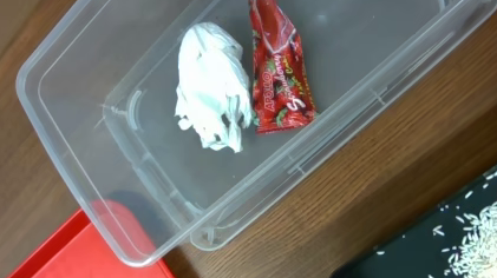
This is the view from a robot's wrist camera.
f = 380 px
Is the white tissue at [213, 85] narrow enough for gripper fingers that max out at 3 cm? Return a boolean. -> false
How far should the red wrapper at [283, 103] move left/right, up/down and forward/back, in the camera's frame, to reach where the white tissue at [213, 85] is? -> 5.8 cm to the left; 1.7 cm up; 0.8 cm forward
